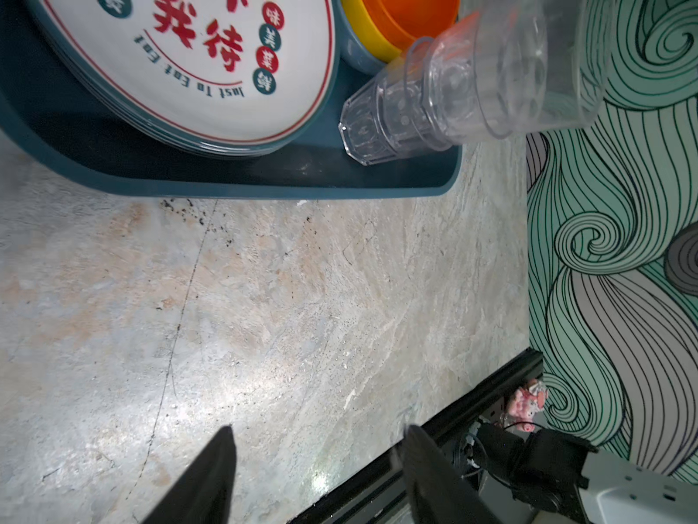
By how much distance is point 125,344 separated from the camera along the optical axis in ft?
0.610

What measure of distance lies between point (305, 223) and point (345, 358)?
5.63 inches

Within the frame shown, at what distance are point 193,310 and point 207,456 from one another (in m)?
0.165

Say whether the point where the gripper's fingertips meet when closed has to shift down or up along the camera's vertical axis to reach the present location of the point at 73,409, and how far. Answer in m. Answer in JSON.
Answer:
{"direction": "down", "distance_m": 0.035}

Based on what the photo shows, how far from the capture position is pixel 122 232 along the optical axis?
0.606 ft

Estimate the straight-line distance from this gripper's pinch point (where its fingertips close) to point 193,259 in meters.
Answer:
0.174

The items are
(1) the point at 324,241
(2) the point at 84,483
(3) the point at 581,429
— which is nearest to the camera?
(2) the point at 84,483

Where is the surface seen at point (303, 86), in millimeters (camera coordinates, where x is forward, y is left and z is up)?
(233, 37, 129)

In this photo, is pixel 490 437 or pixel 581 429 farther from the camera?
pixel 581 429

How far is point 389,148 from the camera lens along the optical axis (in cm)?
28.0

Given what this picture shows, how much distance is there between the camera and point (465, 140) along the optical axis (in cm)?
24.4

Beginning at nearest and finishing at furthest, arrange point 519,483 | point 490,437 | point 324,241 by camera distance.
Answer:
point 324,241, point 519,483, point 490,437

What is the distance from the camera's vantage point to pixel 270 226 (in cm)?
25.7

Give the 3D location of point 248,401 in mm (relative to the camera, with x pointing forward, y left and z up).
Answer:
(245, 88, -114)

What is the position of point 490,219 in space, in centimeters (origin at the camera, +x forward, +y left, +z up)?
(53.0, -23.8, 6.7)

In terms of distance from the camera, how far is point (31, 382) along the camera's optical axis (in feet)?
0.507

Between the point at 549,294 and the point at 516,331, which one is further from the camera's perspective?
the point at 549,294

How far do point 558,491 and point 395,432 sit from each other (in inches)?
7.59

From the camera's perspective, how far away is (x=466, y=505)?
64 millimetres

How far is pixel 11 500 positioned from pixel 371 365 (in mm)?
297

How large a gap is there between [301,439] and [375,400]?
0.104 meters

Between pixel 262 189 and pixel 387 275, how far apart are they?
0.713ft

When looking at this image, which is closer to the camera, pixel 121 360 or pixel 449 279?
pixel 121 360

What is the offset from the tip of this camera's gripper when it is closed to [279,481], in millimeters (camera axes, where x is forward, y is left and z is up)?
(174, 56, -140)

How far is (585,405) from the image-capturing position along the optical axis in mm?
656

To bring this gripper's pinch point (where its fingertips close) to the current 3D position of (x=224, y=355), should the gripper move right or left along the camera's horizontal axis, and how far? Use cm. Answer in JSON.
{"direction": "left", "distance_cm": 9.3}

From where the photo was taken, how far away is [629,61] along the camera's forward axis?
0.569 metres
